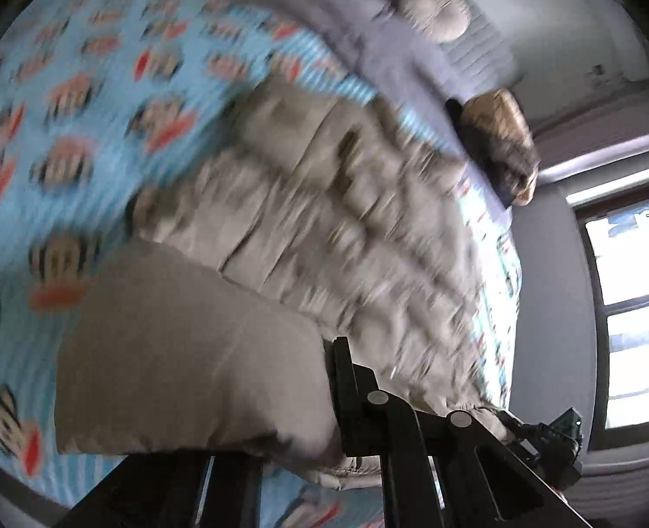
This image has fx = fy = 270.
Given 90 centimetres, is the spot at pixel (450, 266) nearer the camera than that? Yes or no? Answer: yes
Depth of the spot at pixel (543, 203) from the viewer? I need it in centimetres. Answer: ~113.9 centimetres
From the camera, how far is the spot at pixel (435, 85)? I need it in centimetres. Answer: ~79.1 centimetres
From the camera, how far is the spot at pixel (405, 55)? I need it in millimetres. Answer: ~725 millimetres
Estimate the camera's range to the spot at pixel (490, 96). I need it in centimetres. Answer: ~61.9 centimetres
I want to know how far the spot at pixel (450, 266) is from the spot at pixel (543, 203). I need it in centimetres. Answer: ~135.3 centimetres
